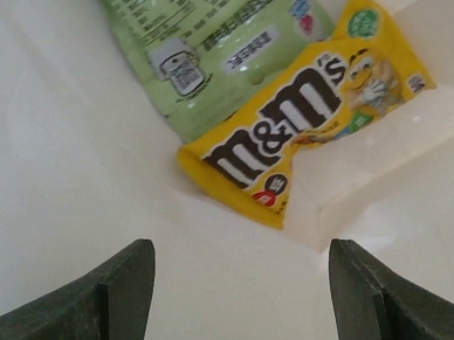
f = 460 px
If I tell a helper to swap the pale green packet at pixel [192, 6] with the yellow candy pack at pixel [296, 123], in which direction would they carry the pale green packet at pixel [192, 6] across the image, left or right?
right

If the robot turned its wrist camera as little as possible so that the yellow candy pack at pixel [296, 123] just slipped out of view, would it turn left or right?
left

